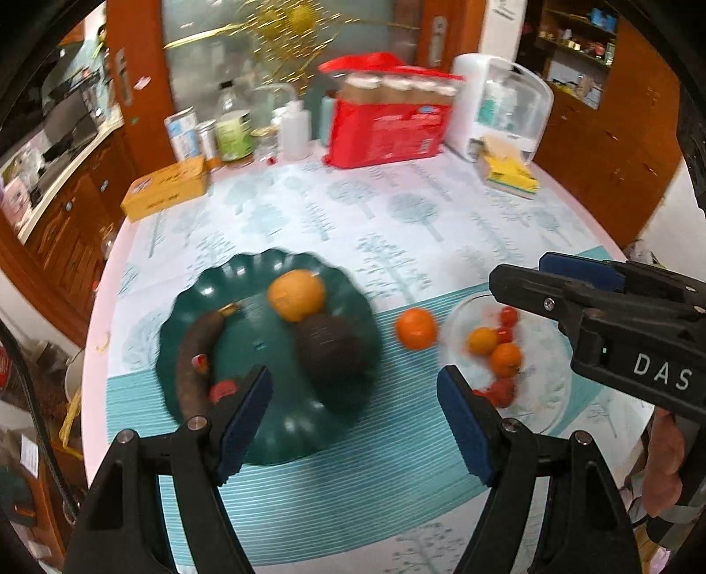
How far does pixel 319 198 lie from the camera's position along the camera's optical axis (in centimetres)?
43.0

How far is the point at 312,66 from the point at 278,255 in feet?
1.627

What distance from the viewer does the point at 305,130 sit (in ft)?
1.543

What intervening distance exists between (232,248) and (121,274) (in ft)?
0.683

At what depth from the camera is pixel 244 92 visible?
38.9 centimetres

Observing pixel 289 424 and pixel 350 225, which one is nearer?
pixel 289 424

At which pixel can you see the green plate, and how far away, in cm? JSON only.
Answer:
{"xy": [202, 309], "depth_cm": 28.1}

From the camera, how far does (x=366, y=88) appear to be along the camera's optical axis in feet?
1.133

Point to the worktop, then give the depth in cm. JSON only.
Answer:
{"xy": [397, 221], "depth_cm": 40.6}

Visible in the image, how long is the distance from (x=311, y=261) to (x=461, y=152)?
51.3 cm

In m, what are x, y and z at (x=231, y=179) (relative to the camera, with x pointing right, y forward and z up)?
(-0.239, 0.466, 0.239)

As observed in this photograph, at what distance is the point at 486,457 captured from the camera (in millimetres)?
63

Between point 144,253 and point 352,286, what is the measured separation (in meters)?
0.351

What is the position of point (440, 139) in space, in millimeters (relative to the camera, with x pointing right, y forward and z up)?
(202, 517, 364)

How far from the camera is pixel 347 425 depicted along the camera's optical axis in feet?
0.689

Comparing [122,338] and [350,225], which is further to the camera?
[350,225]

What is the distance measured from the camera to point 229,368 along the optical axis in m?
0.252

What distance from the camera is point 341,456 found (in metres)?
0.218

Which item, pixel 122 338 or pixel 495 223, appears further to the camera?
pixel 495 223
